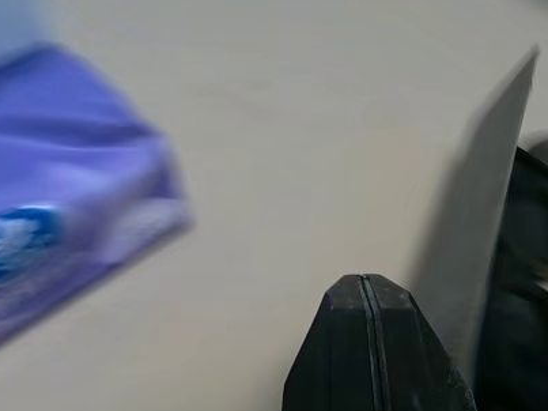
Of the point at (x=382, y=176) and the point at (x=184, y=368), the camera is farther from the point at (x=382, y=176).
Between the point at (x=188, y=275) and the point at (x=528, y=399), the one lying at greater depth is the point at (x=188, y=275).
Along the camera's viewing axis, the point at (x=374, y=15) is 0.36m out.
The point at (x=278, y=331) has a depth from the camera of 0.18m.
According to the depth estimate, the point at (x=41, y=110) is 0.18m from the camera.
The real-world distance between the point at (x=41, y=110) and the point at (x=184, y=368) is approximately 0.10m.
